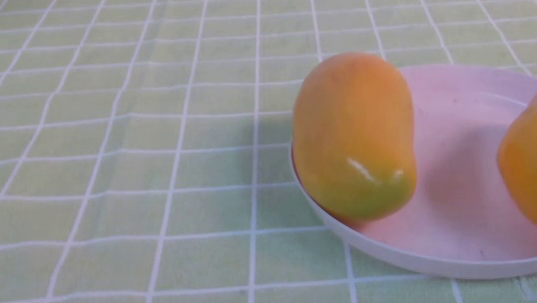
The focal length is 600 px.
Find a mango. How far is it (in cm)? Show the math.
Pixel: (354, 132)
Edges: (292, 141), (413, 136)
Size in pixels = √((413 − 292)² + (141 − 136)²) = 121 px
Actual size ≈ 6.2 cm
Depth = focal length × actual size / size in pixels = 600 × 6.2 / 121 = 30.7 cm
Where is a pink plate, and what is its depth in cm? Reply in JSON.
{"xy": [459, 212], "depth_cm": 32.4}
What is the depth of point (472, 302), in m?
0.280
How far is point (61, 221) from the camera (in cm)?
33.3
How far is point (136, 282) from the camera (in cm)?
29.7
